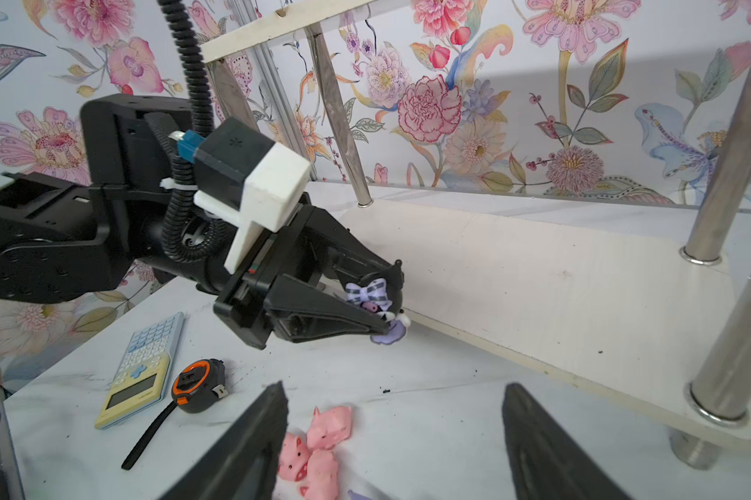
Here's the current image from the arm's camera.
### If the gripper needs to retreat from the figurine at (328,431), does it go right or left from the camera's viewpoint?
right

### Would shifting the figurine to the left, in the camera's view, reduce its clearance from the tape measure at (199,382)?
yes

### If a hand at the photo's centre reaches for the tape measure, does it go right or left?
left

